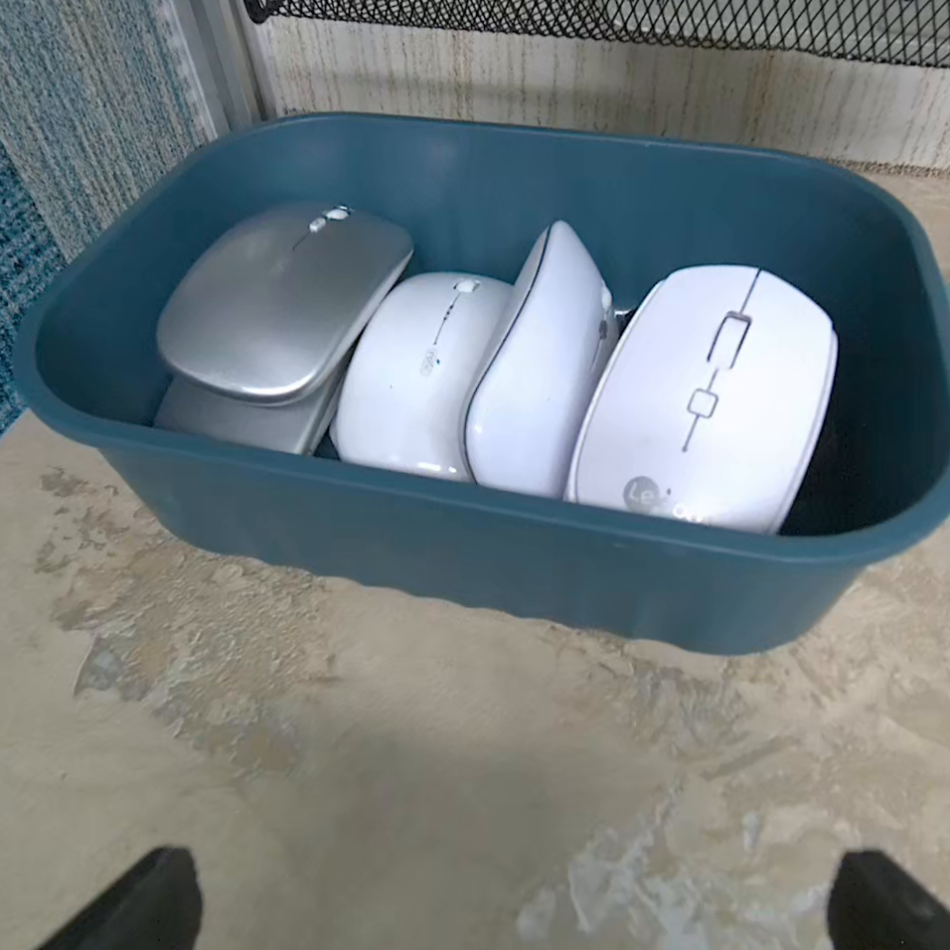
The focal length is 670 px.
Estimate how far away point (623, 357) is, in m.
0.185
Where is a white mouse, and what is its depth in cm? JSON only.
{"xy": [715, 389], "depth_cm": 17.1}
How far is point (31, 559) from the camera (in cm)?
21.2
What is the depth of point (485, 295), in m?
0.243
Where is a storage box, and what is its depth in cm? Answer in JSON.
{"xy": [663, 203], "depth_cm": 24.2}
